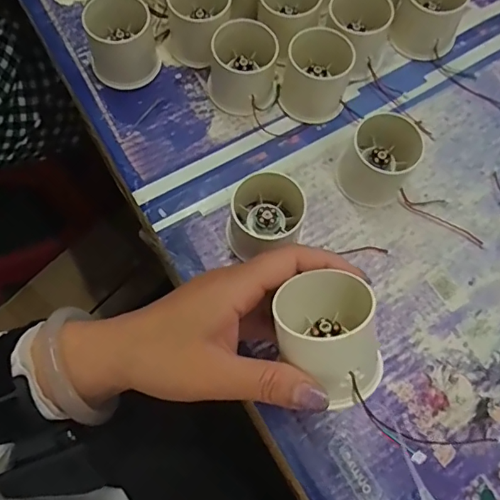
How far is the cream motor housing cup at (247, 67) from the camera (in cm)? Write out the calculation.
Endpoints: (243, 18), (243, 116)
Physical span ≈ 7.8 cm
Span in pixels = 116 − 18 = 98 px
Focal length ≈ 490 px
Distance from the camera = focal length × physical span / span in pixels = 490 × 7.8 / 98 = 39.0 cm
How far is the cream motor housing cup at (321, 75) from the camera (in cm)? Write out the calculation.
Endpoints: (327, 27), (304, 122)
Physical span ≈ 7.9 cm
Span in pixels = √((327 − 304)² + (122 − 27)²) = 98 px
Distance from the camera = focal length × physical span / span in pixels = 490 × 7.9 / 98 = 39.5 cm
